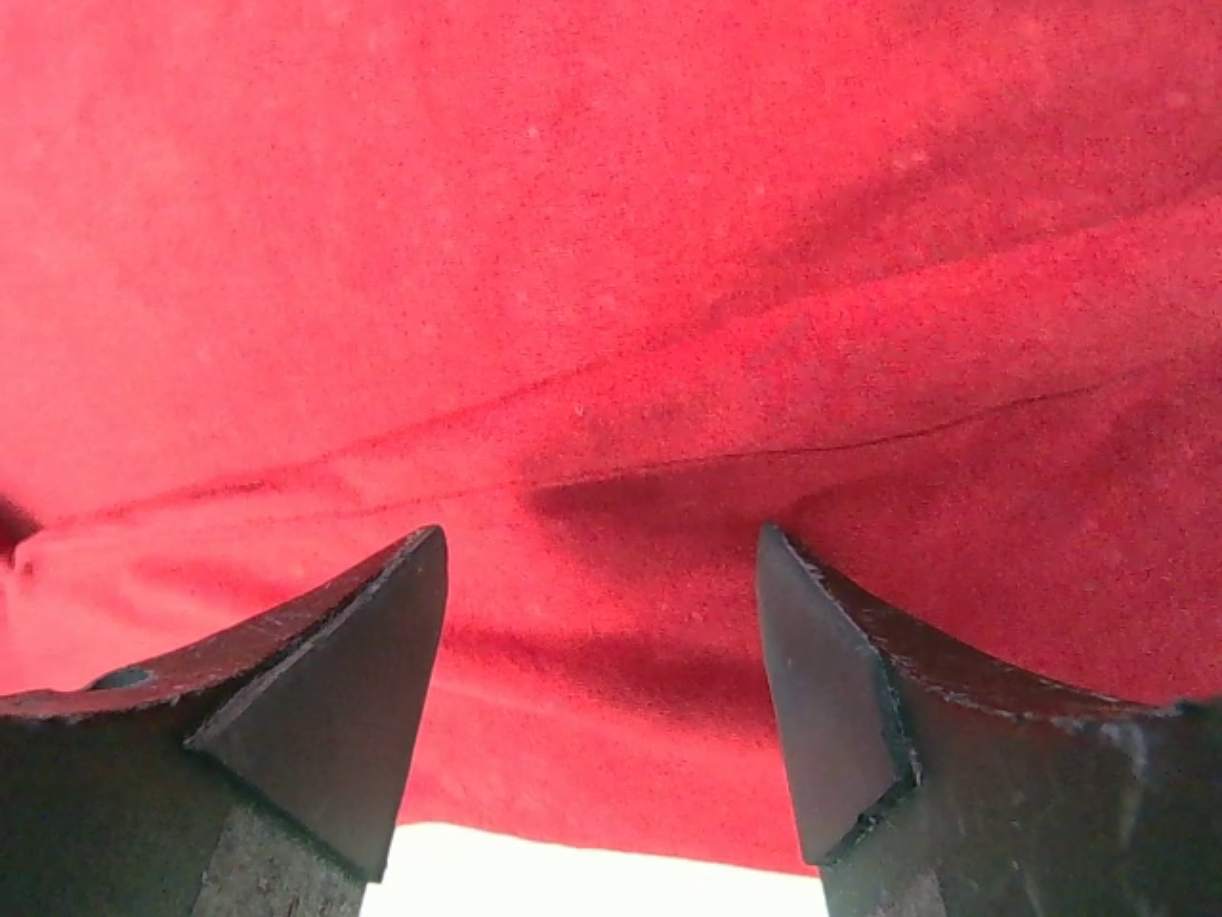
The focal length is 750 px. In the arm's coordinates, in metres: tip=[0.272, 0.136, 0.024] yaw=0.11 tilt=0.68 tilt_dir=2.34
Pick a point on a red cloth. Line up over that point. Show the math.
Red cloth: at (596, 287)
Where the gripper would land: (631, 520)
Offset right in the image ≈ -0.010 m
Offset up in the image ≈ 0.047 m
Image right, in the arm's axes = (cos(yaw), sin(yaw)) = (cos(0.11), sin(0.11)) = (0.994, 0.110)
Image up, in the arm's axes = (-sin(yaw), cos(yaw)) = (-0.110, 0.994)
Move = offset right × image right + offset up × image up = -0.010 × (0.994, 0.110) + 0.047 × (-0.110, 0.994) = (-0.015, 0.046) m
Target = tip + move = (0.272, 0.136) + (-0.015, 0.046) = (0.257, 0.182) m
Distance to move = √((-0.015)² + 0.046²) = 0.048 m
Lined up already (within 0.02 m)? 0.048 ≥ 0.02, so no
